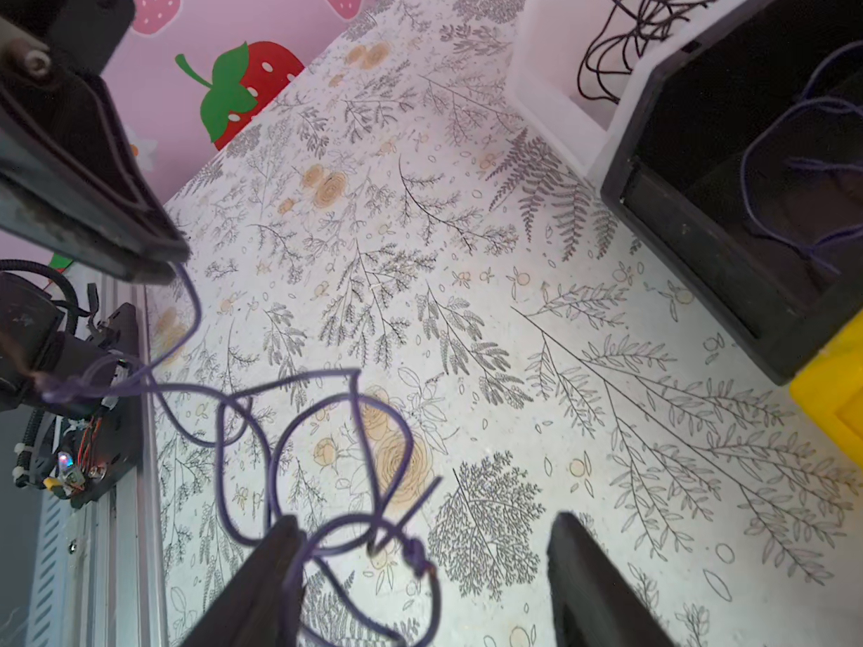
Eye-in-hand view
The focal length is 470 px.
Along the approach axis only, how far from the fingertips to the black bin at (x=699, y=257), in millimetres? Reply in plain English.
Moving straight along its axis, the tool tip reaches the level of the black bin at (x=699, y=257) after 129 millimetres.

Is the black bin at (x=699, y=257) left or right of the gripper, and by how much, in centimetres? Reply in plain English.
The side offset from the fingertips to the black bin at (x=699, y=257) works out to 12.0 centimetres to the right.

